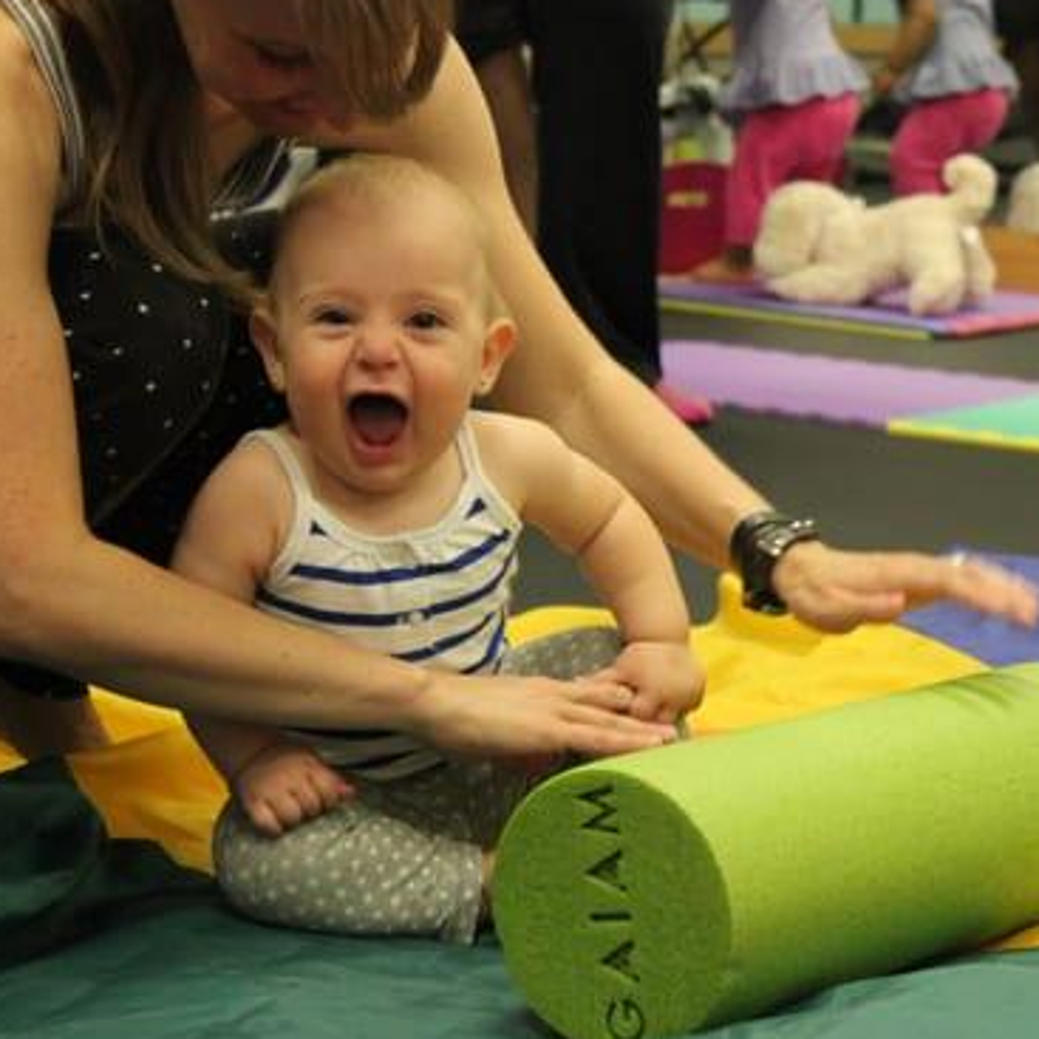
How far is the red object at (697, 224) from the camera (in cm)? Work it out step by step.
Endpoints: (695, 160), (690, 271)
Actual size ≈ 21.4 cm
Size in the image = sqrt((695 - 690)^2 + (271 - 160)^2) = 111 px
Focal length ≈ 2630 px
Depth = focal length * actual size / size in the image = 2630 * 21.4 / 111 = 507.0 cm
